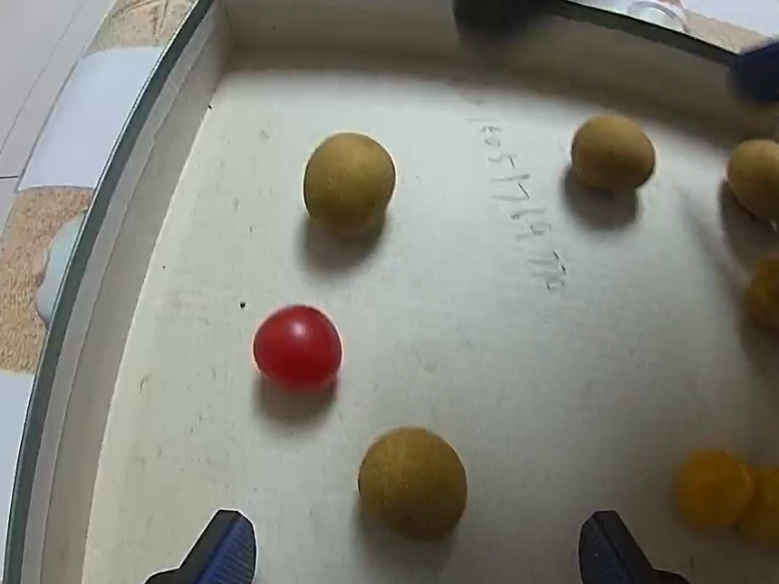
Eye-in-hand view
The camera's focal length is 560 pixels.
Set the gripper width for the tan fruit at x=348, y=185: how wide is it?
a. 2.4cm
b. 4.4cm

a

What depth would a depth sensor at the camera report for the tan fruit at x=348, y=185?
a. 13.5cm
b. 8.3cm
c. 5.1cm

a

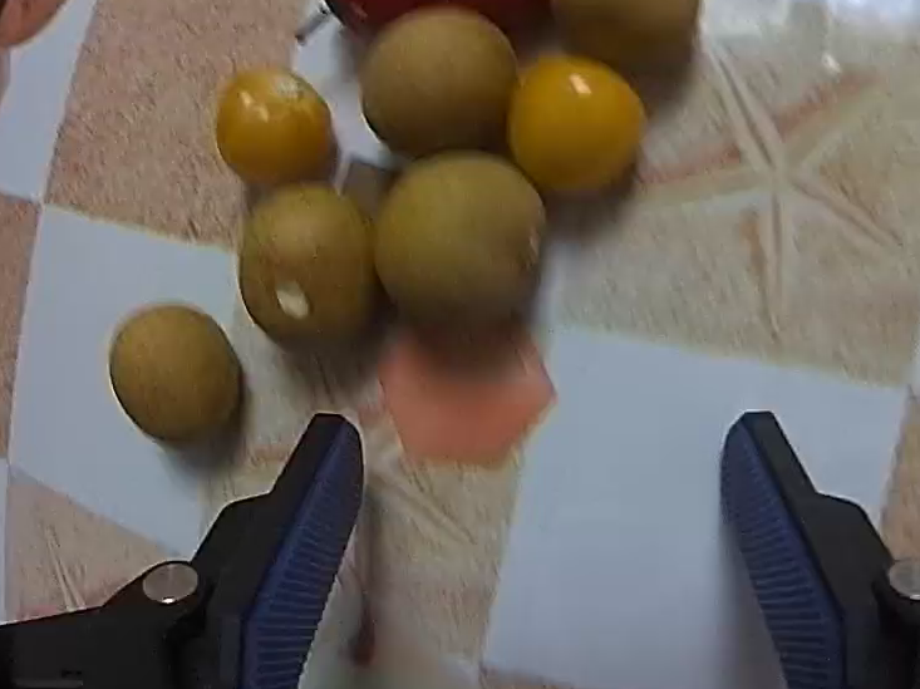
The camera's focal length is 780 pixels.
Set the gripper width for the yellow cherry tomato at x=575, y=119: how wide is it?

2.1cm

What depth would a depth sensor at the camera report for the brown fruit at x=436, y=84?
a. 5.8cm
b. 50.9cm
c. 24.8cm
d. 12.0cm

d

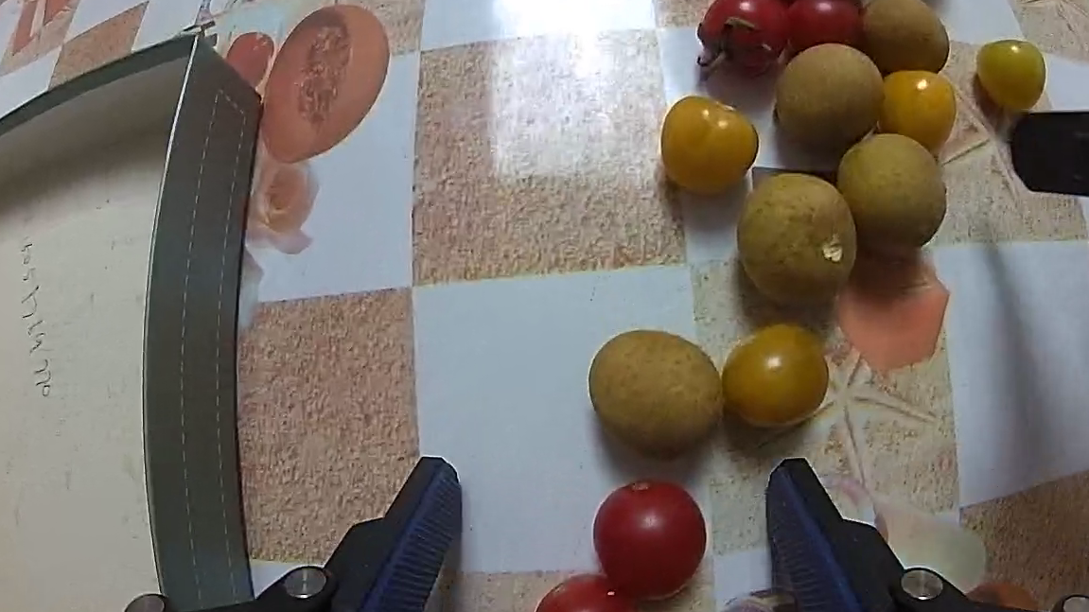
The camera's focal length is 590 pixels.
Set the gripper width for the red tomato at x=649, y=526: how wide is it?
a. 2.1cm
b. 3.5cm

a

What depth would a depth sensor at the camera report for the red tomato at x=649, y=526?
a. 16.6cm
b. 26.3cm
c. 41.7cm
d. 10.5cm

d

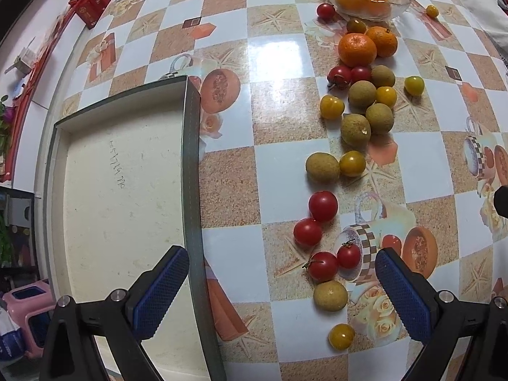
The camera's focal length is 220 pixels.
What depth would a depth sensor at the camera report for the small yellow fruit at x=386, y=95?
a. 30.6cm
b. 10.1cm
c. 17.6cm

c

